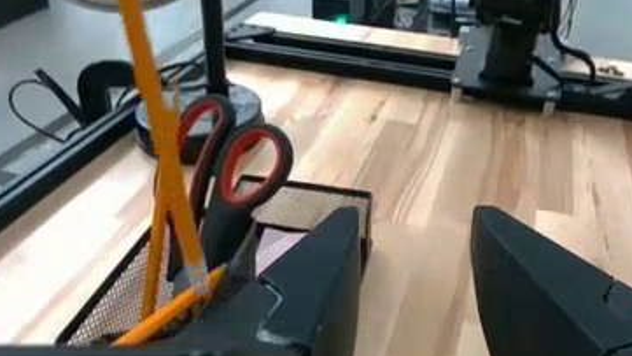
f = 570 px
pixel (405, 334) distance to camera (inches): 15.0
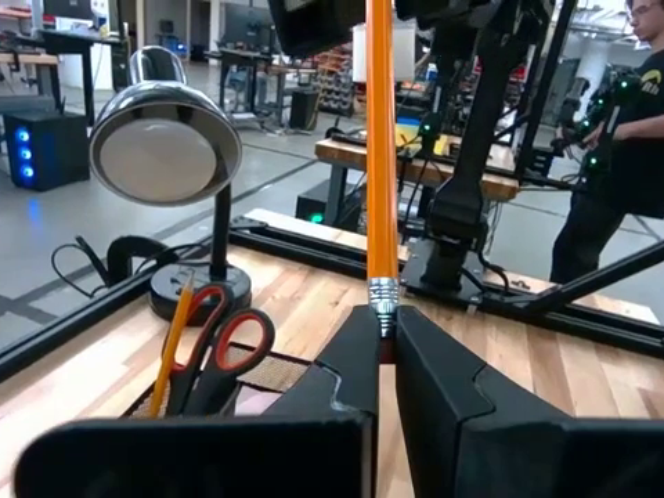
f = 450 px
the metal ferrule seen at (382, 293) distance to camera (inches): 4.0
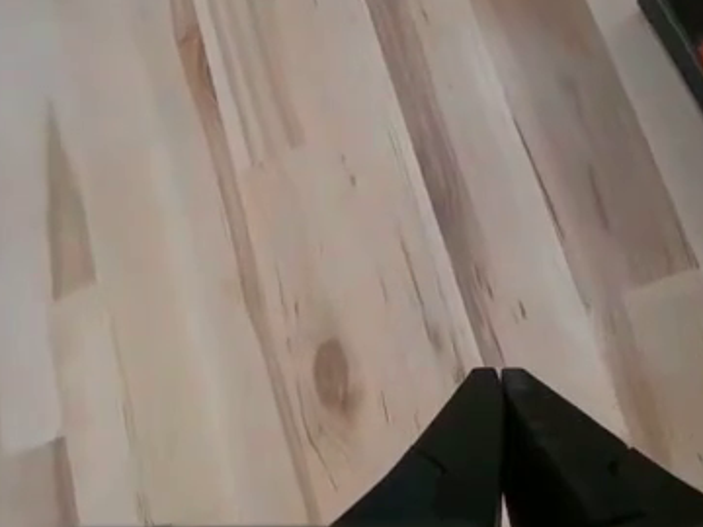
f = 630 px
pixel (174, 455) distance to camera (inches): 11.9
